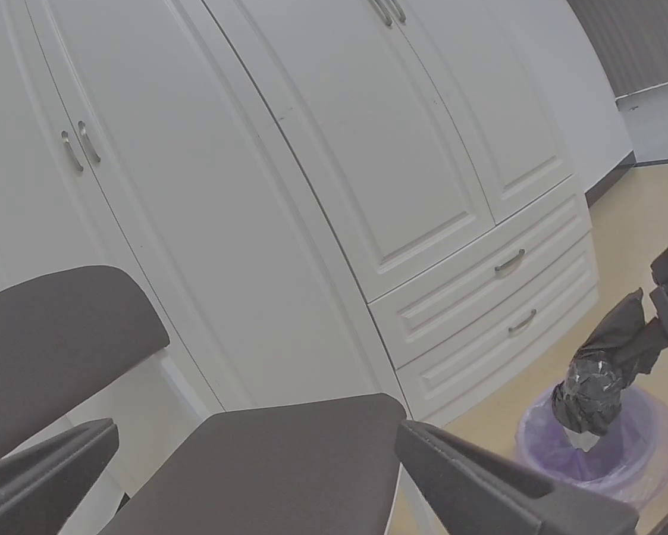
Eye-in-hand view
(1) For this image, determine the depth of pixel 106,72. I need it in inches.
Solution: Roughly 19.2 in.
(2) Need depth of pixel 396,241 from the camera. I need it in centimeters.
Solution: Its depth is about 70.5 cm.
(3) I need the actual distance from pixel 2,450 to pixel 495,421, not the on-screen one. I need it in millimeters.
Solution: Best guess: 1019 mm.
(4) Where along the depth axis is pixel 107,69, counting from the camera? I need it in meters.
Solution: 0.488 m, roughly.
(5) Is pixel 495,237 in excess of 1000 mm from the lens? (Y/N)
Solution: N
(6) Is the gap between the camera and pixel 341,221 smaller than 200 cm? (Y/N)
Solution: Y
